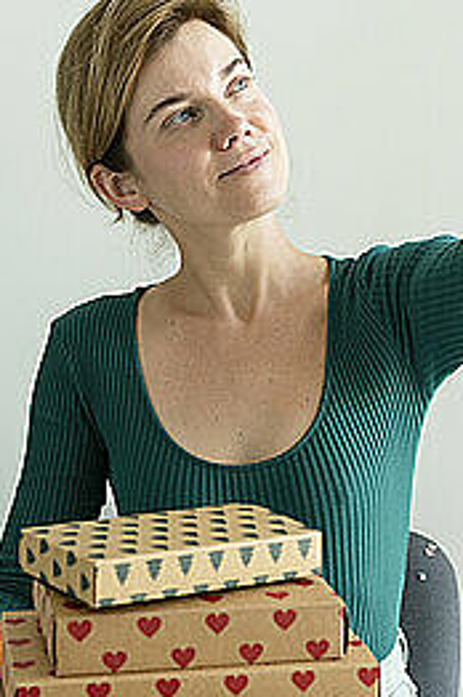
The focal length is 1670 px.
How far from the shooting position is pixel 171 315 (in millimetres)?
1943

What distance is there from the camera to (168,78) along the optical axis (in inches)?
71.7

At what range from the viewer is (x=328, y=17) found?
2693 mm

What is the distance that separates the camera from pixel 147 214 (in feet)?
6.58

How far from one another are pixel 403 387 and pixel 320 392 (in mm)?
96

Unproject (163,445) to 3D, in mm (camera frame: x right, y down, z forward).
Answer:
(-73, 105, 1809)

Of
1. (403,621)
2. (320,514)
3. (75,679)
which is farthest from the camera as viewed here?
(403,621)

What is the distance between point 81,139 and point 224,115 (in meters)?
0.22

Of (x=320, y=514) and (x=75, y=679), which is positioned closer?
(x=75, y=679)

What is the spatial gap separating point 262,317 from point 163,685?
69cm

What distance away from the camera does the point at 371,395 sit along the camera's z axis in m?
1.79

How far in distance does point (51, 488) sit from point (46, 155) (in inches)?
36.5

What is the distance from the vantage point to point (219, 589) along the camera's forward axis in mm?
1284

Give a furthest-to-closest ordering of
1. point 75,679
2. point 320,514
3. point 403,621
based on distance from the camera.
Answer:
point 403,621, point 320,514, point 75,679

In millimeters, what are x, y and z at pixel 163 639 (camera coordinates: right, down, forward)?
(-51, 218, 1258)

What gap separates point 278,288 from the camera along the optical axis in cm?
189

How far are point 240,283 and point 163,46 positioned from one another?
0.28 m

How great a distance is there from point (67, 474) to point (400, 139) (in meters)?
1.02

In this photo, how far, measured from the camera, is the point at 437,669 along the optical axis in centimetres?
235

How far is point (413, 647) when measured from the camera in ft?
7.72

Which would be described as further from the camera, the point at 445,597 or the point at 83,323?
the point at 445,597

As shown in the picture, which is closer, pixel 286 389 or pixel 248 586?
pixel 248 586

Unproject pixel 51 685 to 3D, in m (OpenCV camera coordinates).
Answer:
(-0.13, 0.25, 1.24)
